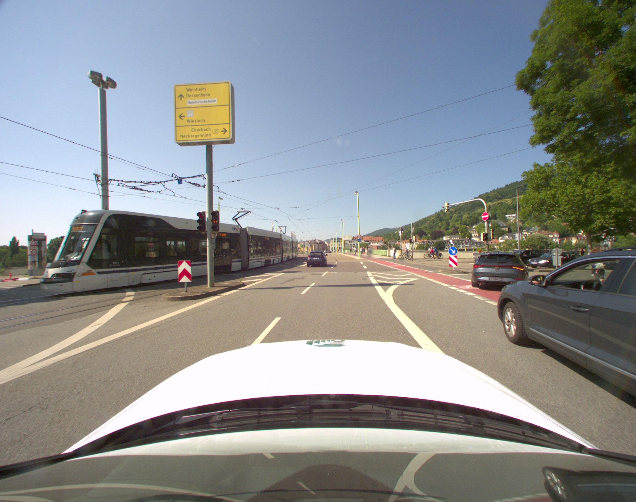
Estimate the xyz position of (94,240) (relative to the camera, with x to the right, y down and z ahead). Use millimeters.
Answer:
(-10960, -451, 11445)

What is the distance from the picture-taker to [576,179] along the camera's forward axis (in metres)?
30.7

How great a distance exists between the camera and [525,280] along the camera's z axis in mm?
3466

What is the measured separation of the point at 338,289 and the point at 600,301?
7324 millimetres

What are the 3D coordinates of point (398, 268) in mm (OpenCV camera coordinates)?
(6027, 1493, 18793)

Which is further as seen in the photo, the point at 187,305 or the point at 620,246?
the point at 187,305

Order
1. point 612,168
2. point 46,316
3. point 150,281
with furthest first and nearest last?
point 612,168
point 150,281
point 46,316

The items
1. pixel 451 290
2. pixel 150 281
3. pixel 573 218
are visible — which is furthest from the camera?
pixel 573 218

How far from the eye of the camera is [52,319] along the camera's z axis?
586 centimetres

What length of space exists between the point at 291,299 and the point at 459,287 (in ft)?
21.8

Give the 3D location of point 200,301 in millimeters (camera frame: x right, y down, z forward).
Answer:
(-3821, 1598, 7478)

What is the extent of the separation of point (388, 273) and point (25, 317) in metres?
14.8

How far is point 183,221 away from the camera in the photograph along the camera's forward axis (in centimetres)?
1375

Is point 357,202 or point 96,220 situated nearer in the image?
point 96,220

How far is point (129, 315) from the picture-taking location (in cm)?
595

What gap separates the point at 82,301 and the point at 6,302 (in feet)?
10.5

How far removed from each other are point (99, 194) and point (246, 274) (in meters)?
10.4

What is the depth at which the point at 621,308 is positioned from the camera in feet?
6.73

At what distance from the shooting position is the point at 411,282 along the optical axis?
35.7 feet

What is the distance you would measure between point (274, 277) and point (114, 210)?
321 inches

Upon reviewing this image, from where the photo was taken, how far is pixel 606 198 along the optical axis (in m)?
29.0

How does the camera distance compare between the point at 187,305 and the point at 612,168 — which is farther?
the point at 612,168

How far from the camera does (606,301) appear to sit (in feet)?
7.50
